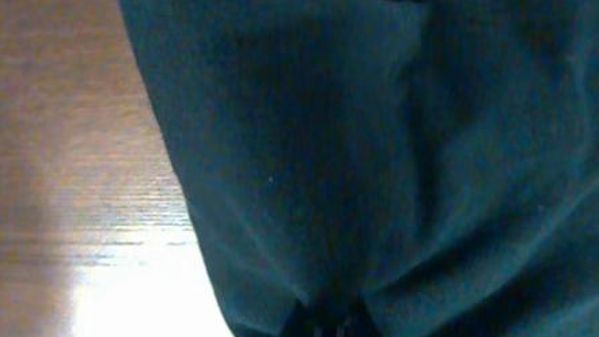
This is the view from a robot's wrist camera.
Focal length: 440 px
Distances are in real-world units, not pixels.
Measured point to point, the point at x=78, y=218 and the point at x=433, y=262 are 176 millimetres apart.
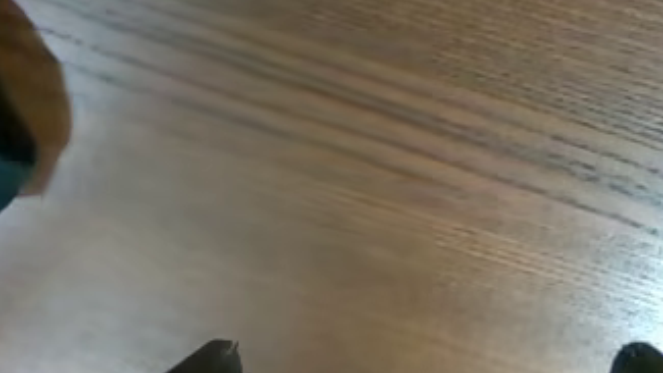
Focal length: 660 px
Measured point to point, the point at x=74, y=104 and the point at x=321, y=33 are 104 millimetres apart.
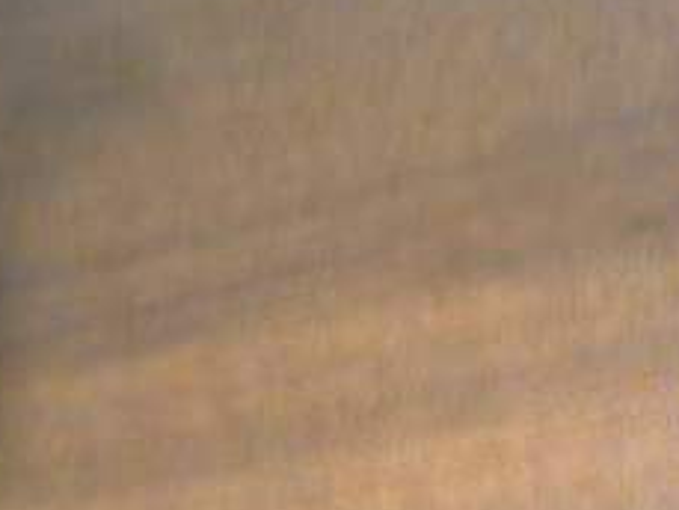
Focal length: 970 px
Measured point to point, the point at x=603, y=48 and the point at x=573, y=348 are 122 millimetres apart.
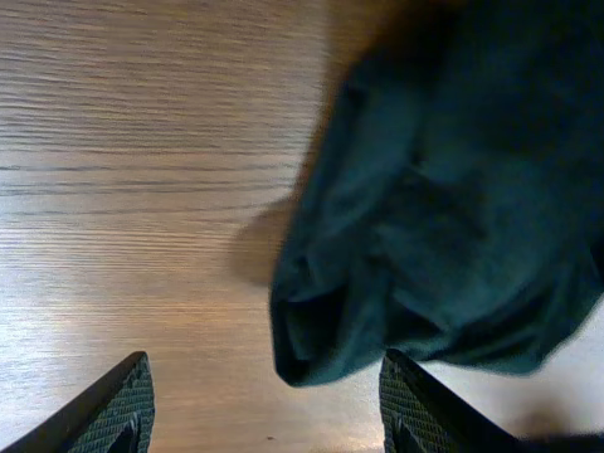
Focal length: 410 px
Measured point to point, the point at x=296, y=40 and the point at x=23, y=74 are 85 millimetres apart.
